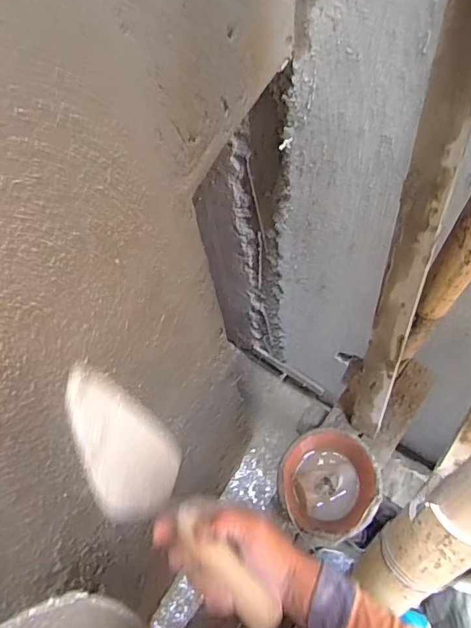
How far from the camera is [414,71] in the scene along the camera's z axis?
948 millimetres

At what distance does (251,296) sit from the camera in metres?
2.447

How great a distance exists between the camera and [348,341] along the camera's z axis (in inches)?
82.30

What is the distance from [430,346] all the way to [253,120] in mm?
1052

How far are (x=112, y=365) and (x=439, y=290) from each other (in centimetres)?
73.2

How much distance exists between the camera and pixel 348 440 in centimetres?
112.0

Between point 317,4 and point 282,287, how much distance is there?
50.62 inches

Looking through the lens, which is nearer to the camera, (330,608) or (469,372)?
(330,608)

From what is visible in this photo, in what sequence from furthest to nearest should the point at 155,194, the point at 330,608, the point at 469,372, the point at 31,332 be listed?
1. the point at 469,372
2. the point at 155,194
3. the point at 31,332
4. the point at 330,608

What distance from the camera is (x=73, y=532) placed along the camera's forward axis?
1.151 m

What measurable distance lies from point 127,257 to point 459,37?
620 millimetres

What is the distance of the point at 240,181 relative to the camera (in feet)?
5.612

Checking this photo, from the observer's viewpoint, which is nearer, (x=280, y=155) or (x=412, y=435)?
(x=280, y=155)

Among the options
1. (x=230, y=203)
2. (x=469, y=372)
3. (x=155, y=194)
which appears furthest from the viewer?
(x=230, y=203)

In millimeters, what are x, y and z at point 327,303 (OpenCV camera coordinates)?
(397, -45, 1937)

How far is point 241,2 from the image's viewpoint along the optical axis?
0.825 metres

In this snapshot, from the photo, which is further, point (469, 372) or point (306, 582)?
point (469, 372)

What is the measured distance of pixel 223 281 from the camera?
7.864ft

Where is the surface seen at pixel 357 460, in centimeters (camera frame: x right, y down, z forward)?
(30.2, 36.1, 110.3)

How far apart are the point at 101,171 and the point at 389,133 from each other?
2.470ft

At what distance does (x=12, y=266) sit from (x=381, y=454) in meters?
1.067

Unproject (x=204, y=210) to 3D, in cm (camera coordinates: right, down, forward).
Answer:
(-13.3, -44.6, 197.3)

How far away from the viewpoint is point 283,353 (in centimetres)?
289.9
